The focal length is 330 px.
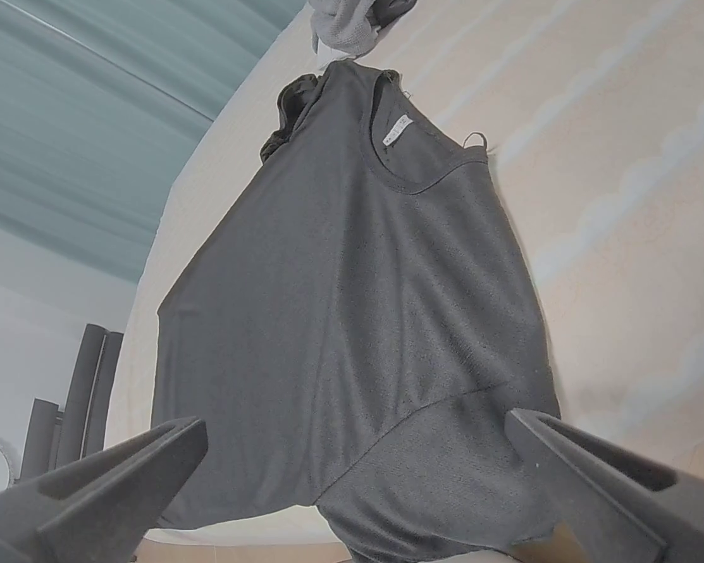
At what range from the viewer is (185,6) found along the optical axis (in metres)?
1.05

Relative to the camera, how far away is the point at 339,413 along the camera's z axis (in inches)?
8.09

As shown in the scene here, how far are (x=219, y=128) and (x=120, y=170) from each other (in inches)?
42.50

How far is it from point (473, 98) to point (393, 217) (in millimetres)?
110

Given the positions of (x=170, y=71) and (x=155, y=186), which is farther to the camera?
(x=155, y=186)

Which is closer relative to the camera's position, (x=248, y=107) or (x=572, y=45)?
(x=572, y=45)

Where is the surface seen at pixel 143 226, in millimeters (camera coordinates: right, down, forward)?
(-1426, -361, 1982)

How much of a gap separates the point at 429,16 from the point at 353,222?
27.4cm

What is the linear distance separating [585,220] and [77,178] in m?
2.40

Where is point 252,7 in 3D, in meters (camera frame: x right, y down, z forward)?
(-0.443, -1.211, 1.129)

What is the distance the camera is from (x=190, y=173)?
1.15 metres

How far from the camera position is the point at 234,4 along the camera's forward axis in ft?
3.61

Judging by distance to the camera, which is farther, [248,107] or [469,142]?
[248,107]

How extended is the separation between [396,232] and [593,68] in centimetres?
16.9

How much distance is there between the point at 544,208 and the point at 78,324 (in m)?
2.84

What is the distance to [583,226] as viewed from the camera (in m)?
0.14

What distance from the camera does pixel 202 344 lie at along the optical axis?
415 millimetres

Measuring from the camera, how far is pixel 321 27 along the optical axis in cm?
36.9

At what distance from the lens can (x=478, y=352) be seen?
0.486ft

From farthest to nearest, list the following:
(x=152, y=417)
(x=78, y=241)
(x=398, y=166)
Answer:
(x=78, y=241) → (x=152, y=417) → (x=398, y=166)

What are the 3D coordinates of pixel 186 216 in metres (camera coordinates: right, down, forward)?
(-0.454, -0.173, 0.826)

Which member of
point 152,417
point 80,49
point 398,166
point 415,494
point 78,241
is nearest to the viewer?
point 415,494

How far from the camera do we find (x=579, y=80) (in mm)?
153
